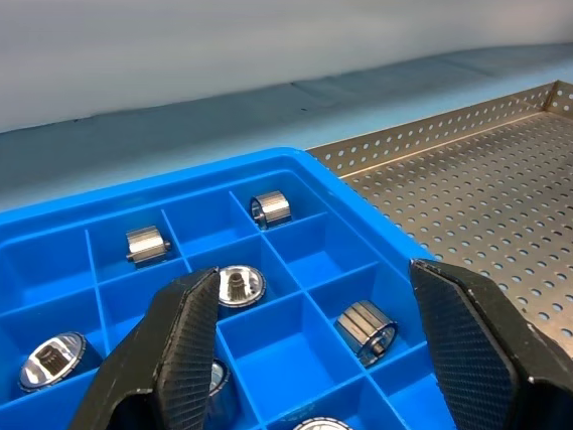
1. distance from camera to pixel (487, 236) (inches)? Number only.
12.3
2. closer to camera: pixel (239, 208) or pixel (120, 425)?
pixel (120, 425)
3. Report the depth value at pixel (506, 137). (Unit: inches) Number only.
18.0
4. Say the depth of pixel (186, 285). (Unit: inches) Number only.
3.4
